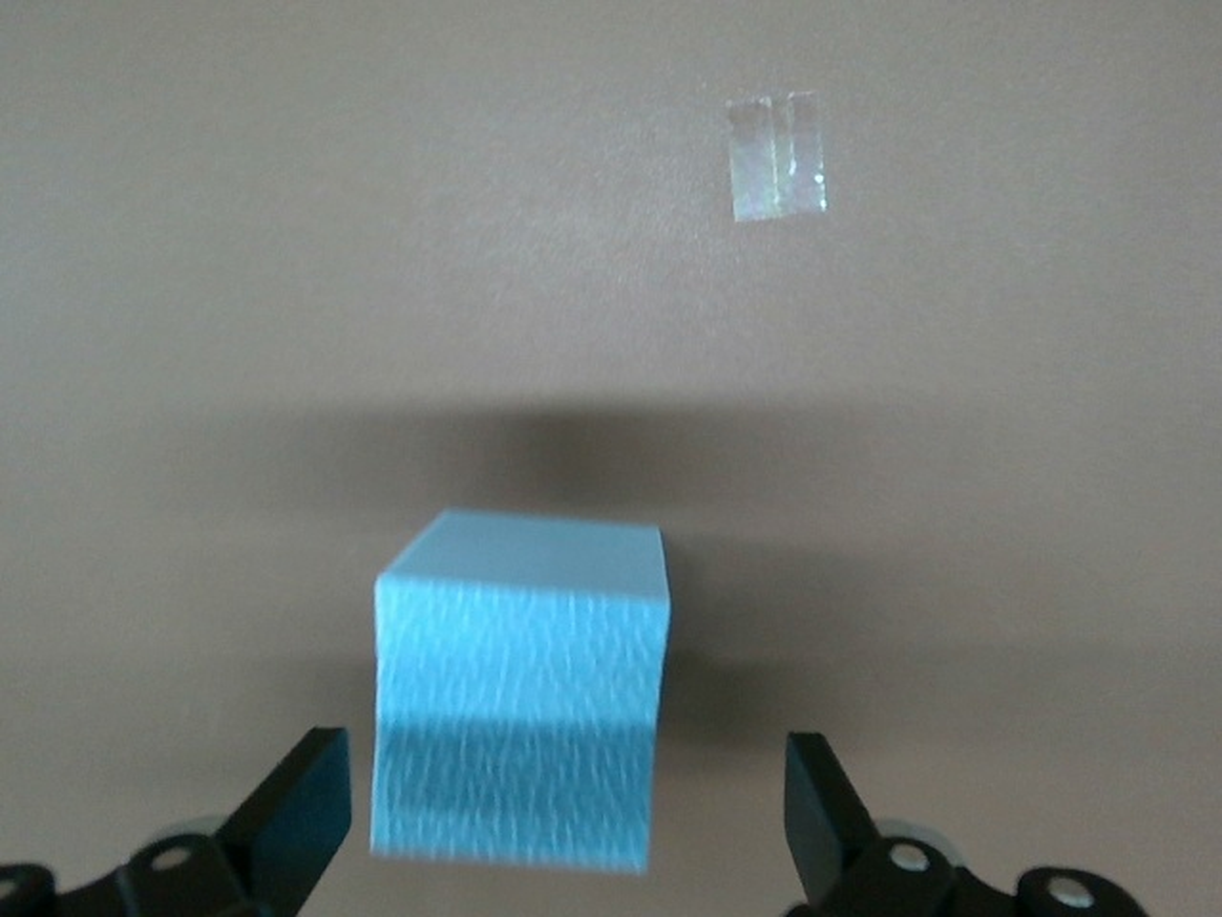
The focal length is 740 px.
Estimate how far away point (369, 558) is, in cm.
20.9
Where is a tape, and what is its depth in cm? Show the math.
Position in the image: (776, 159)
Endpoints: (770, 98), (781, 216)
Size in the image = √((781 − 770)² + (216 − 98)²) = 119 px
True size ≈ 2.9 cm
Depth = focal length × true size ÷ size in the image = 740 × 2.9 ÷ 119 = 18.0 cm
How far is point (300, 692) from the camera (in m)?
0.22
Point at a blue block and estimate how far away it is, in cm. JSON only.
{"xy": [520, 711], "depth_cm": 14.5}
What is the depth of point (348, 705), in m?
0.22
